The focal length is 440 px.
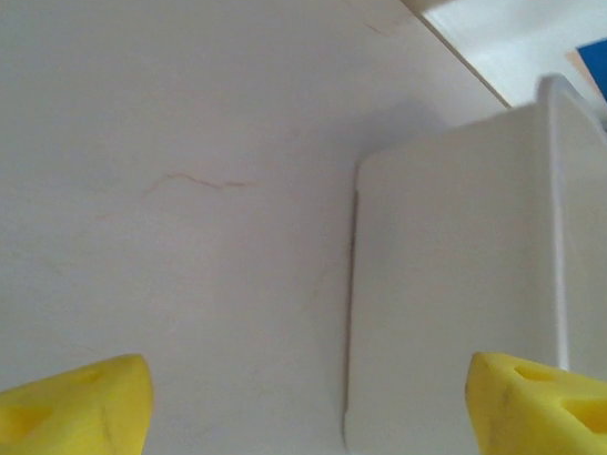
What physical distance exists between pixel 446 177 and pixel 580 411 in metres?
0.28

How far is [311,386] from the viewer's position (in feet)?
1.17

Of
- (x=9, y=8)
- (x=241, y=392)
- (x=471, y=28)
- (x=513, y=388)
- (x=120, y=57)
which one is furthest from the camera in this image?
(x=471, y=28)

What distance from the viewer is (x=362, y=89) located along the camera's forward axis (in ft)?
1.43

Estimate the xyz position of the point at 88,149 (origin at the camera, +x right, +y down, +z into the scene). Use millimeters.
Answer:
(-122, -44, 244)

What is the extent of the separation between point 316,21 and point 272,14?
5.5cm

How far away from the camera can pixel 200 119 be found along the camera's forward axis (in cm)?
29.8

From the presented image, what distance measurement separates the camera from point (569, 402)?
0.232ft

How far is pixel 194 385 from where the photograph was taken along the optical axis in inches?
11.03

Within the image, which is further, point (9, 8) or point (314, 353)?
point (314, 353)

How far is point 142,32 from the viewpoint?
271 millimetres

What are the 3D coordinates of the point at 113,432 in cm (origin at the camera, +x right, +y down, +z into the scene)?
(-3.4, 3.7, 7.9)

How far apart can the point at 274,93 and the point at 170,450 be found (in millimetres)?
263

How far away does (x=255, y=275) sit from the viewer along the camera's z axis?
0.32 metres

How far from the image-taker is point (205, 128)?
301 mm

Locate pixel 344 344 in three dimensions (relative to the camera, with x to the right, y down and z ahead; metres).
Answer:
(0.036, 0.103, 0.388)

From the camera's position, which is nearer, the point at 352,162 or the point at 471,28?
the point at 352,162

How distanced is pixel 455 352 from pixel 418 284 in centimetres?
5.6

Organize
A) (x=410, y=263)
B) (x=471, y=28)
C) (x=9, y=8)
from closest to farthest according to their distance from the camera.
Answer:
(x=9, y=8)
(x=410, y=263)
(x=471, y=28)

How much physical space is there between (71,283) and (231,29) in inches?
8.35

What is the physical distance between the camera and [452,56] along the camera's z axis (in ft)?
1.93

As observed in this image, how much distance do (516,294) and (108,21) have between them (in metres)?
0.30

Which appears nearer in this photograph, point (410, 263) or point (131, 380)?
point (131, 380)
